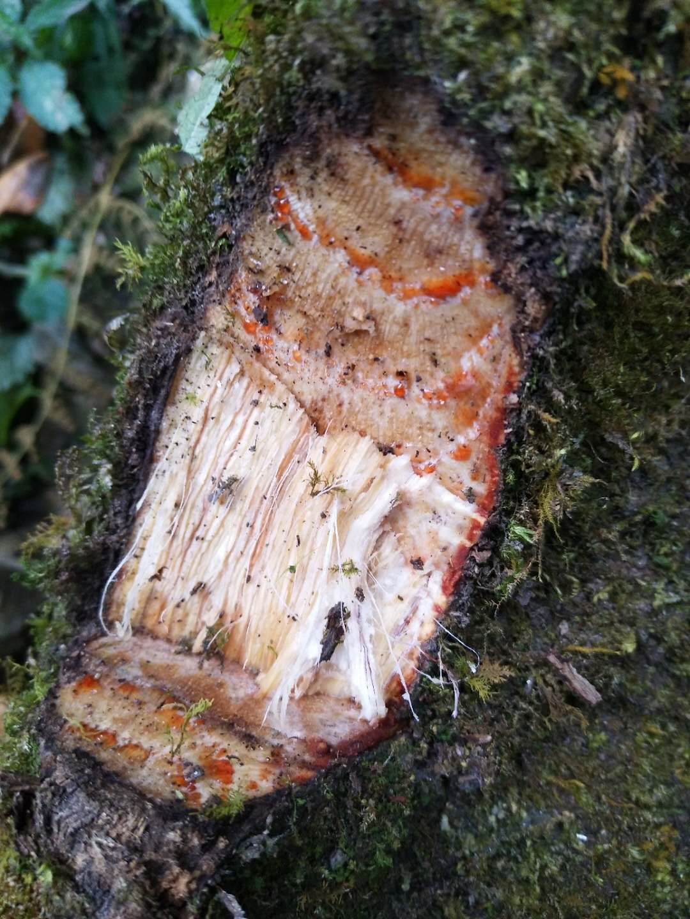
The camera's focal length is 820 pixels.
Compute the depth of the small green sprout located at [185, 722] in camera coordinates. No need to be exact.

Somewhere near 19 cm.

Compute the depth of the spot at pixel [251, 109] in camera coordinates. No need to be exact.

Somewhere near 18 cm.

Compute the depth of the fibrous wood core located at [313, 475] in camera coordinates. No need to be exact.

Somewhere near 20 cm.

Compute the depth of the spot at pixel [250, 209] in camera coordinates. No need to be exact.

Somewhere near 19 cm.

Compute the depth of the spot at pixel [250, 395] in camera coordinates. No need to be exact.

Somewhere near 20 cm.

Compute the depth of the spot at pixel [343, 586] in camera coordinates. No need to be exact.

Somewhere near 19 cm.

